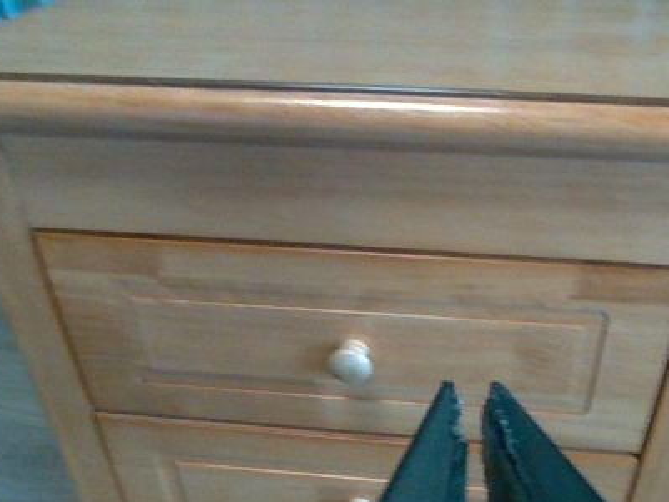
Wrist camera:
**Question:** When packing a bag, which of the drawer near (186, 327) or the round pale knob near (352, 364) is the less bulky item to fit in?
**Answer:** the round pale knob

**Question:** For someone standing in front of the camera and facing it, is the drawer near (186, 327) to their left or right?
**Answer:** right

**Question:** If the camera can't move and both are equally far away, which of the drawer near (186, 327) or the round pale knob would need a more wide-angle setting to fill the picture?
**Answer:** the drawer

